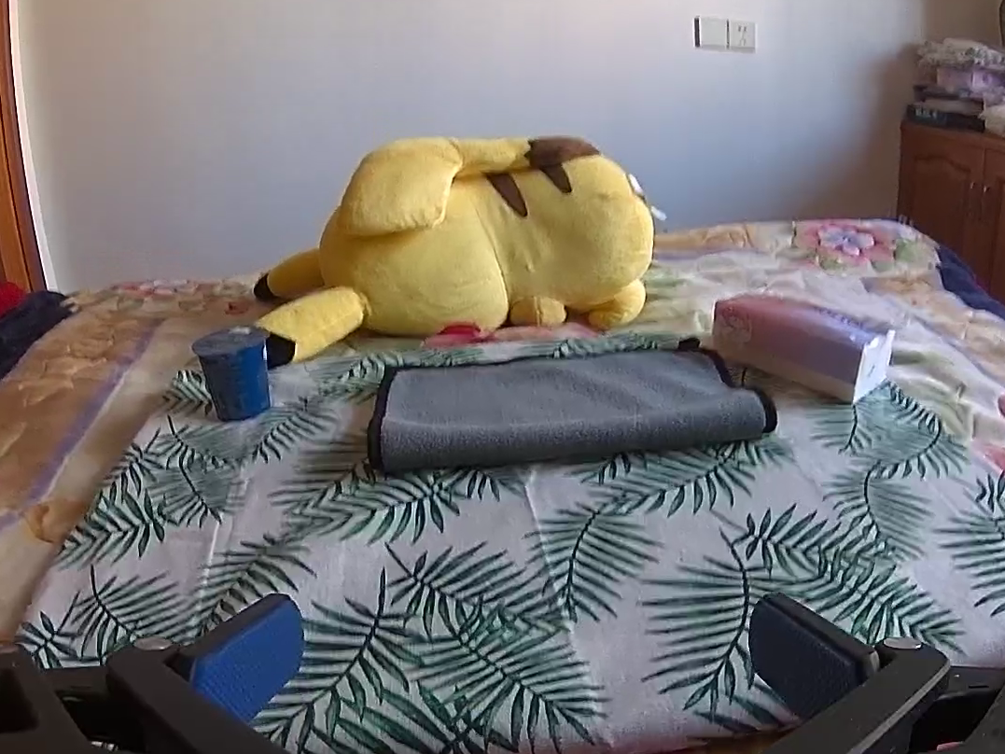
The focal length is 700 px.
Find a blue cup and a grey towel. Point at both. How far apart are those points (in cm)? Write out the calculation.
Blue cup: pixel (231, 355), depth ≈ 51.6 cm
Grey towel: pixel (526, 410), depth ≈ 52.4 cm
Difference in the image plane ≈ 24.0 cm
Depth difference = 52.4 - 51.6 = 0.8 cm
Straight-line distance = sqrt(difference in the image plane^2 + depth difference^2) = sqrt(24.0^2 + 0.8^2) = 24.0 cm
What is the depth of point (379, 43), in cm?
147.3
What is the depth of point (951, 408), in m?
0.579
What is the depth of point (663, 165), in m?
1.704
